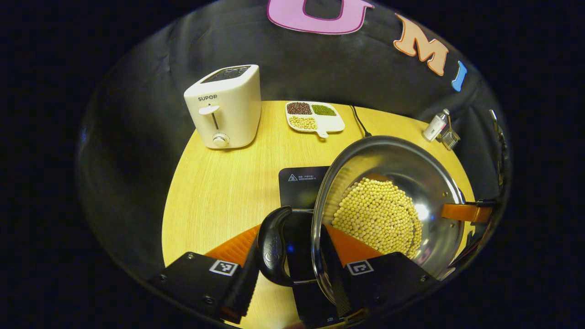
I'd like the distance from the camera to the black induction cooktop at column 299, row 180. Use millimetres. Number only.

222

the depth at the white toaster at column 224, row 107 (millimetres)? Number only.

216

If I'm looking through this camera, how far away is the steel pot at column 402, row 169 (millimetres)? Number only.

196

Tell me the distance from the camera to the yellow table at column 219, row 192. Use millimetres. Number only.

246

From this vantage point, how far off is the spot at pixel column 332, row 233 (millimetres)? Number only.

118

